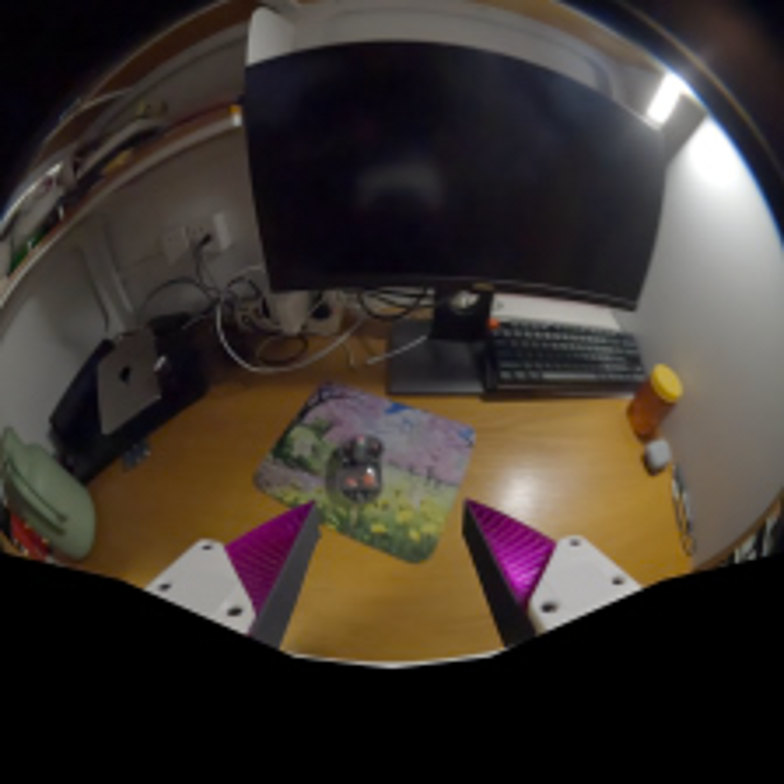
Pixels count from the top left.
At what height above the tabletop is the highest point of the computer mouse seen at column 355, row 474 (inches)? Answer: Its top is 1.4 inches up.
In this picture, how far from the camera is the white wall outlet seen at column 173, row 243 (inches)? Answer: Approximately 19.3 inches.
